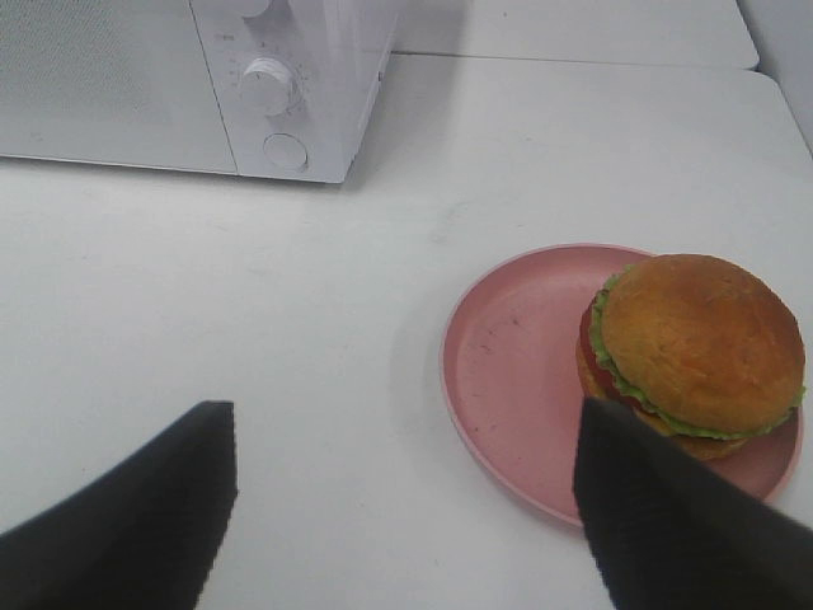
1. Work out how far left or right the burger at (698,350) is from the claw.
Right: 14.9 cm
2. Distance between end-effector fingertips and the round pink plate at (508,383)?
Roughly 29.9 cm
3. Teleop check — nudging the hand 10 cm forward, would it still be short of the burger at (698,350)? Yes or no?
Yes
